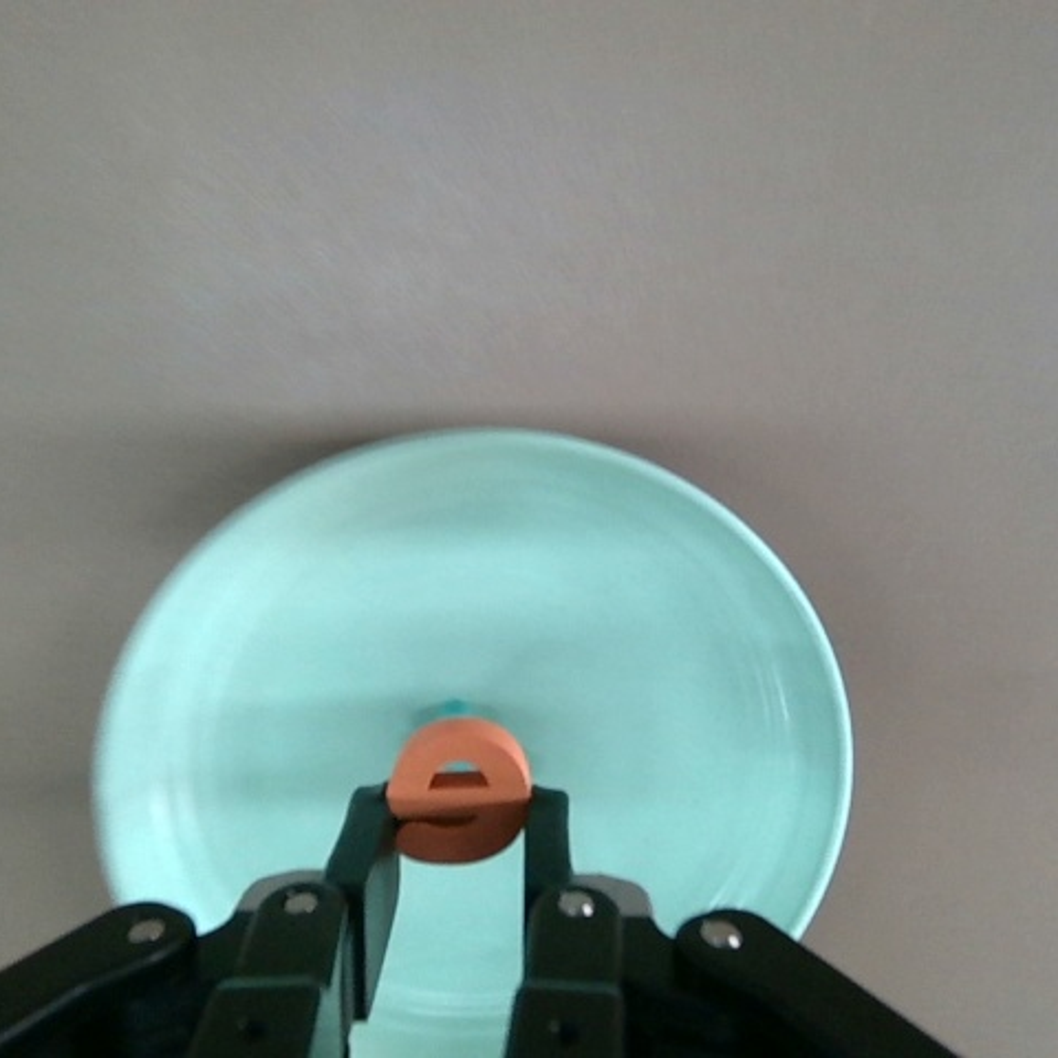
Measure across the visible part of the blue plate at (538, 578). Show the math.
Real size: about 18.6 cm
Edges: (116, 678), (841, 683)
Size in the image = sqrt((841 - 116)^2 + (683 - 678)^2) = 725 px
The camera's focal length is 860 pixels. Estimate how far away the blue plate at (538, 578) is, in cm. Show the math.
Distance = focal length * real size / size in the image = 860 * 18.6 / 725 = 22.1 cm
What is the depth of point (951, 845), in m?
0.268
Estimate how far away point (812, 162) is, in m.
0.222
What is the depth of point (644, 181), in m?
0.220
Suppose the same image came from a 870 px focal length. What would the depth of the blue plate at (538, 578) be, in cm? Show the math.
Distance = focal length * real size / size in the image = 870 * 18.6 / 725 = 22.3 cm
